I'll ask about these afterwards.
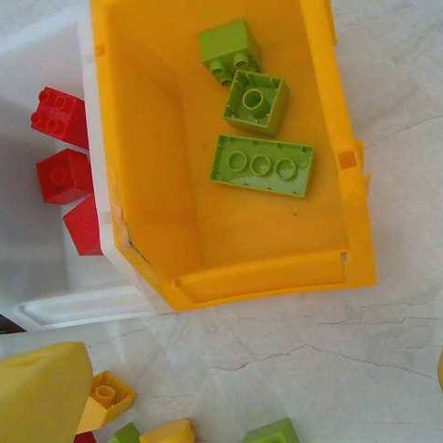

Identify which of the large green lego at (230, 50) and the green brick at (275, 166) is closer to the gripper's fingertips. The green brick.
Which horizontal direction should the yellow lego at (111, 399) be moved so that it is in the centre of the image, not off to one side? Right.
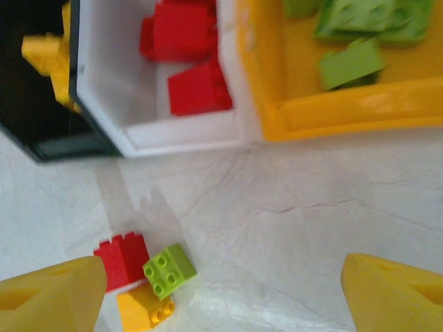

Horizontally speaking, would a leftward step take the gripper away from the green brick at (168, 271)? No.
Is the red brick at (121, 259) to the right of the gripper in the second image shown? No.
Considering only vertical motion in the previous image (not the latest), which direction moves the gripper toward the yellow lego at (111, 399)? Down.
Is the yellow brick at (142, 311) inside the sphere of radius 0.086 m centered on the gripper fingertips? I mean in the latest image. No.
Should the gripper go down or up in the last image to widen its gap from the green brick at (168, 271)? Up.
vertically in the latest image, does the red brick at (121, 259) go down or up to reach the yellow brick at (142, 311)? Down.
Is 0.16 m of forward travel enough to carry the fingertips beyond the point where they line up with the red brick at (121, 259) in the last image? Yes.
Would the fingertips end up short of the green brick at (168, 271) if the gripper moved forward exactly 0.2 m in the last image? No.
